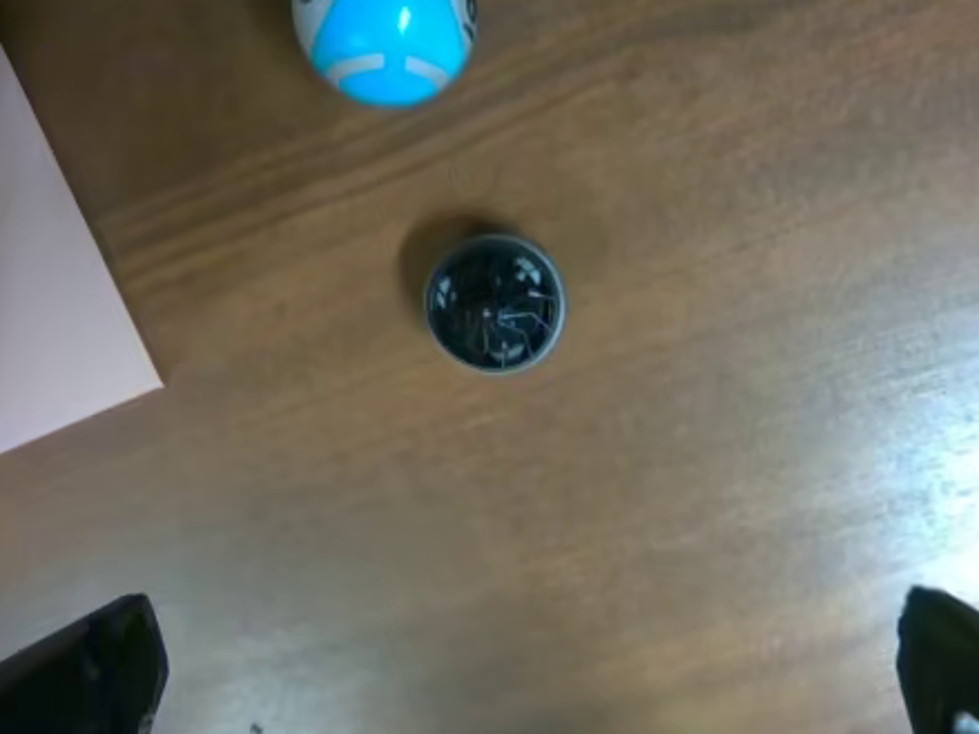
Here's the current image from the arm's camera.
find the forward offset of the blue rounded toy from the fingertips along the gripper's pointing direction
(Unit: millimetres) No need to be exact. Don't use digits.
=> One hundred seventy-one millimetres
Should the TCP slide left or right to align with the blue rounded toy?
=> Left
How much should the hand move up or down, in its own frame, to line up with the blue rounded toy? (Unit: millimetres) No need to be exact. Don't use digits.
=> Seventy-six millimetres up
